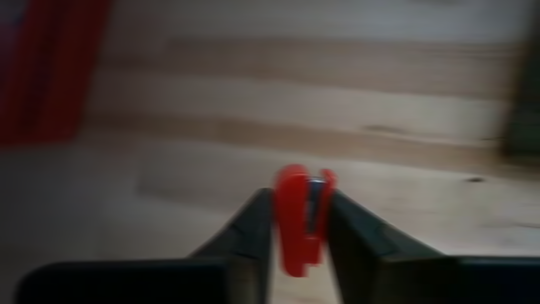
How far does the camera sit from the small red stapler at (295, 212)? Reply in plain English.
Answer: Roughly 91 millimeters from the viewpoint.
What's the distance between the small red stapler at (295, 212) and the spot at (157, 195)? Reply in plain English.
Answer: Approximately 120 millimeters.
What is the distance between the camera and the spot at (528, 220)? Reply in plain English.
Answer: I'd estimate 138 millimeters.
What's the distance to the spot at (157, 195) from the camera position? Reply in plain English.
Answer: Looks like 177 millimeters.
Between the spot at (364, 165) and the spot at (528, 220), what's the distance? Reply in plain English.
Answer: roughly 85 millimeters
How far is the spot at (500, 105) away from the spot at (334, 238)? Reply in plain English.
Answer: I get 130 millimeters.
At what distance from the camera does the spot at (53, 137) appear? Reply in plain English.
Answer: Approximately 173 millimeters.
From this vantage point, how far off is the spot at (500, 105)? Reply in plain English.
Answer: Approximately 145 millimeters.
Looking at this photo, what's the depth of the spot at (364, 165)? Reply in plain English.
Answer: 155 millimeters, roughly.
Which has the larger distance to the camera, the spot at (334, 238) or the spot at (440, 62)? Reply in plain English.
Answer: It's the spot at (440, 62).
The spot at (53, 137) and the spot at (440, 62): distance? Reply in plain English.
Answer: approx 239 millimeters
